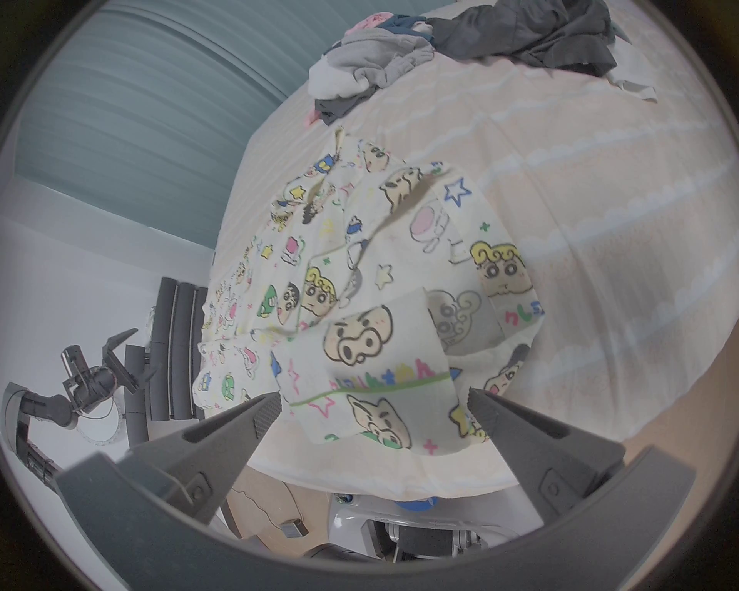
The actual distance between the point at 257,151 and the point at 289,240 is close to 72 cm.
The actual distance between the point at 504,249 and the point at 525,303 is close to 4 cm.
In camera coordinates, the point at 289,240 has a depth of 27 cm.
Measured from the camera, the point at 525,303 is 11 cm away.
